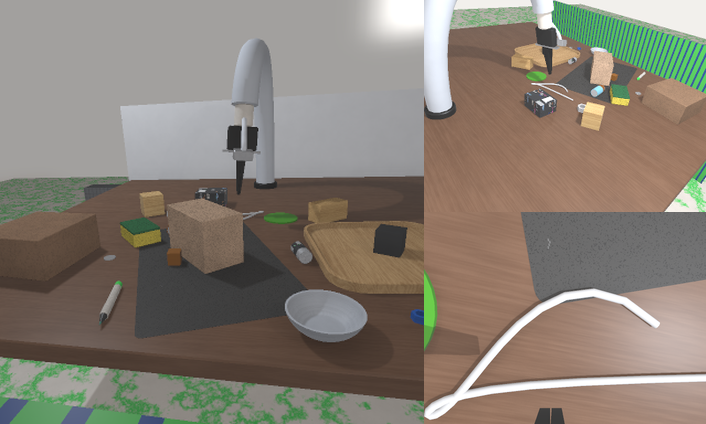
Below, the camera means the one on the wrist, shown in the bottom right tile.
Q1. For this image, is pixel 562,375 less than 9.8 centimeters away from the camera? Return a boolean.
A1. False

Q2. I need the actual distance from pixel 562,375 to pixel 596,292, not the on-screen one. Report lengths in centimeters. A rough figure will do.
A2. Approx. 6 centimeters.

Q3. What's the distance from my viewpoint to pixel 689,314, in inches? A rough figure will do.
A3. Approx. 7 inches.

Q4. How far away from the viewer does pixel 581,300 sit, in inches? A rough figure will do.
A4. Approx. 7 inches.

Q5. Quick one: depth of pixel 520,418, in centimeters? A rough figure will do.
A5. Approx. 17 centimeters.

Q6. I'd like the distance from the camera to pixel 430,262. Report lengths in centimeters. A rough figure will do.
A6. Approx. 15 centimeters.

